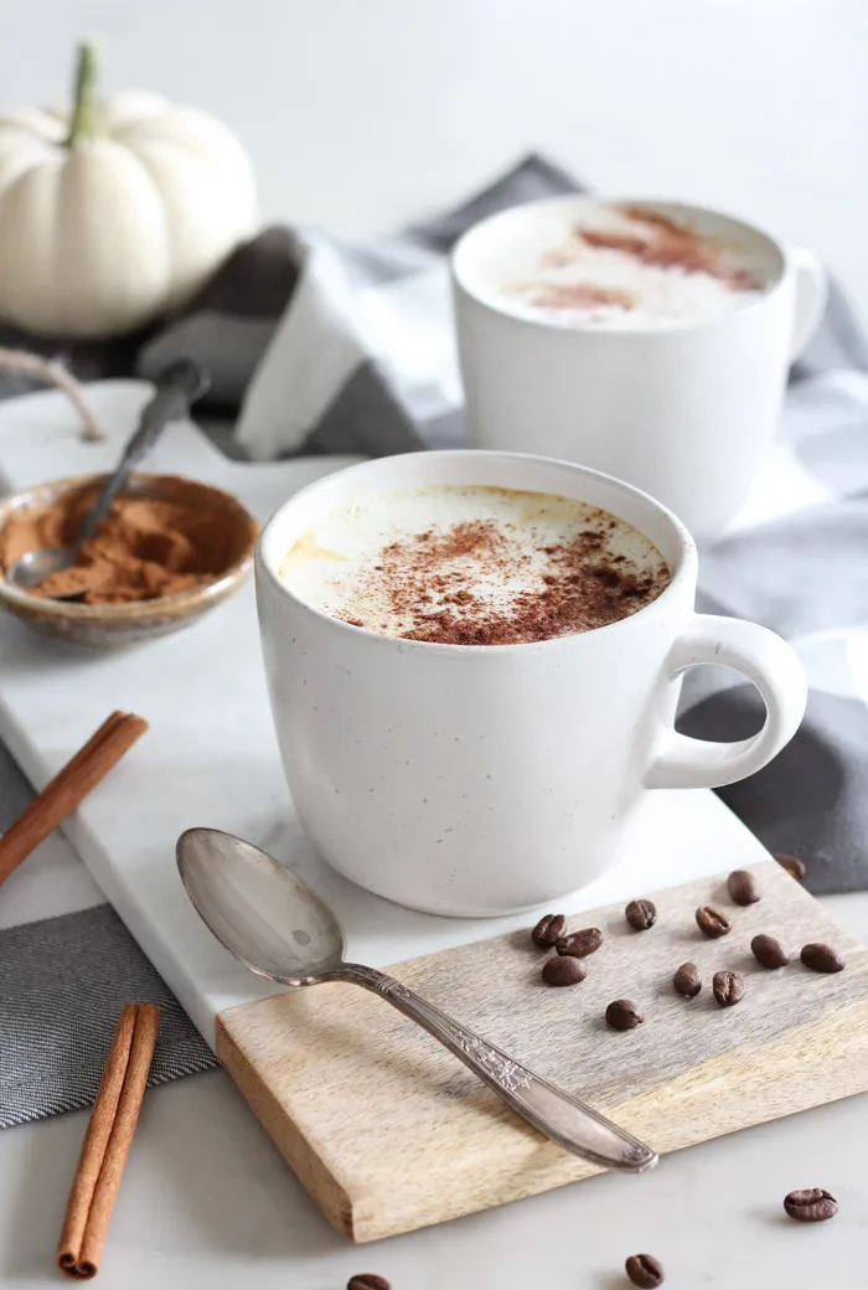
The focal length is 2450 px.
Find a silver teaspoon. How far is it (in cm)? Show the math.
Location: (316, 956)
Edges: (177, 847), (645, 1169)
Size in pixels = sqrt((645 - 177)^2 + (1169 - 847)^2) = 568 px
Actual size: about 12.6 cm
Depth = focal length * actual size / size in pixels = 2450 * 12.6 / 568 = 54.3 cm
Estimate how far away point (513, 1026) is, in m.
0.532
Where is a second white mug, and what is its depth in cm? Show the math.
Location: (636, 370)
Edges: (458, 342), (783, 388)
Size in pixels = sqrt((783 - 458)^2 + (388 - 342)^2) = 328 px
Actual size: about 9.3 cm
Depth = focal length * actual size / size in pixels = 2450 * 9.3 / 328 = 69.5 cm
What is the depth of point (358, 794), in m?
0.541
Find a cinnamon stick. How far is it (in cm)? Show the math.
Location: (108, 1140)
Edges: (72, 1278), (145, 1004)
Size in pixels = sqrt((145 - 72)^2 + (1278 - 1004)^2) = 284 px
Actual size: about 5.9 cm
Depth = focal length * actual size / size in pixels = 2450 * 5.9 / 284 = 50.9 cm
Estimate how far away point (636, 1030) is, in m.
0.532
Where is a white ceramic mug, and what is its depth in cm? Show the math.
Location: (496, 713)
Edges: (277, 729), (802, 690)
Size in pixels = sqrt((802 - 277)^2 + (729 - 690)^2) = 526 px
Actual size: about 11.5 cm
Depth = focal length * actual size / size in pixels = 2450 * 11.5 / 526 = 53.6 cm
